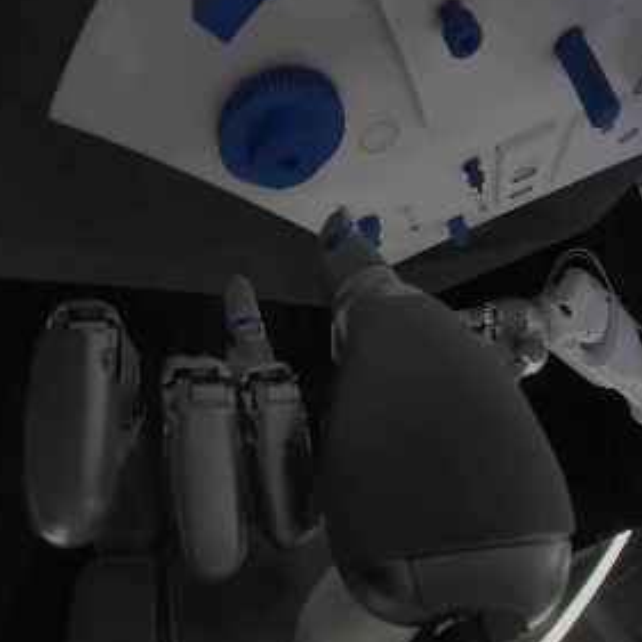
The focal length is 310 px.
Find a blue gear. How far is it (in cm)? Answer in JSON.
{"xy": [279, 124], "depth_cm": 11.6}
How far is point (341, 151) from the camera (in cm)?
17.3
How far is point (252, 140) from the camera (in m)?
0.123
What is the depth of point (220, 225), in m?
0.212
